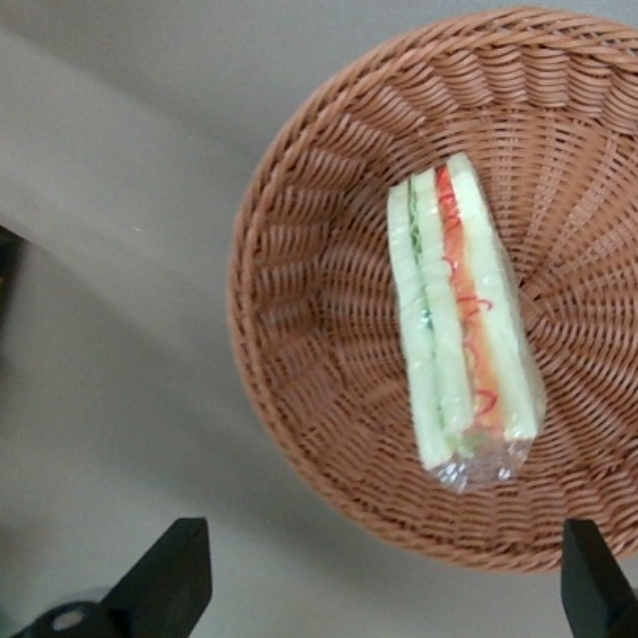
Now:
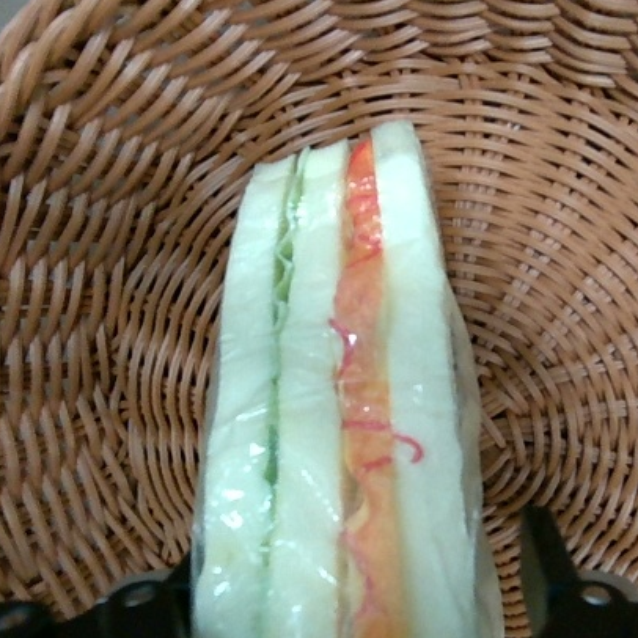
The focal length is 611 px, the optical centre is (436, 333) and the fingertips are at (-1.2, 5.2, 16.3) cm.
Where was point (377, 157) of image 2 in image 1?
[451, 175]
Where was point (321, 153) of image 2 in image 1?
[422, 176]
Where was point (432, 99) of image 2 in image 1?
[468, 133]
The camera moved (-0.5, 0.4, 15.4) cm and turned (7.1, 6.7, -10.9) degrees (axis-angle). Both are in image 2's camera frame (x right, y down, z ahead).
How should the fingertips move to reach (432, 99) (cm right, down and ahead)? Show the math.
Match in image 1: (468, 133)
Lens distortion: small
With the camera's turn undone = (468, 133) rotated by (-7.1, -6.7, 10.9) degrees = (426, 217)
Disparity in y = 217 − 99 = 118 px
Pixels from centre = 217 − 333 = -116 px
Depth = (focal length × move down − pixels from centre × move ahead) ÷ disparity = (611 × 0.4 − (-116) × 15.4) ÷ 118 = (244.4 − (-1786.4)) ÷ 118 = 2030.8 ÷ 118 = 17.2 cm
Right of the camera = (x − centre x) × depth ÷ focal length = (432 − 436) × 17.2 ÷ 611 = -0.1 cm
Down from the camera = (y − centre y) × depth ÷ focal length = (99 − 333) × 17.2 ÷ 611 = -6.6 cm
Offset = (right, down, depth) − fingertips = (-0.1, -6.6, 17.2) − (-1.2, 5.2, 16.3) = (1.1, -11.8, 0.9) cm
Would the fingertips close on that exact spot? no
